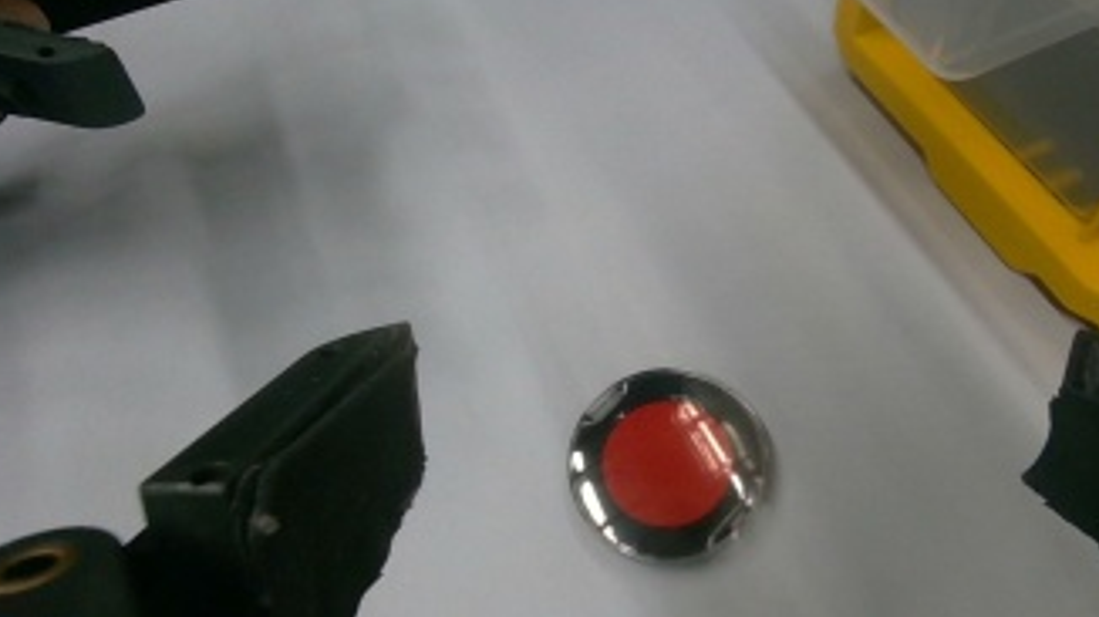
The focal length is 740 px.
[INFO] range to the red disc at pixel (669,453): 22.6 centimeters
